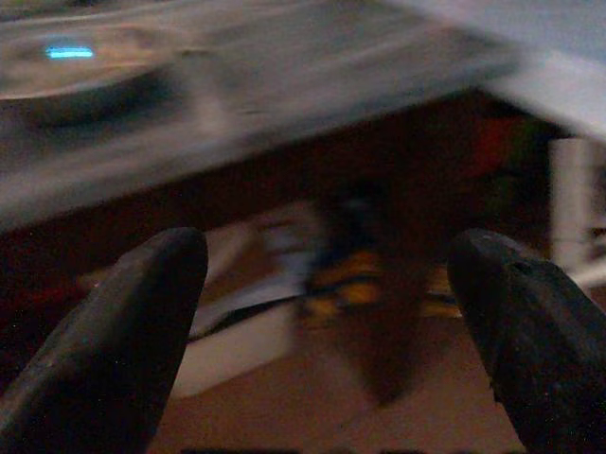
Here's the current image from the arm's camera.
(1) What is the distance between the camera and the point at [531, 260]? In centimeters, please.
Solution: approx. 7.6 cm
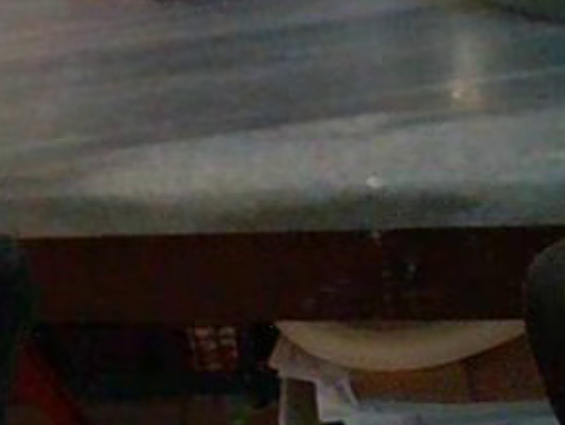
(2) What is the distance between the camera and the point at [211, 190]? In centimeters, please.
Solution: approx. 21.0 cm
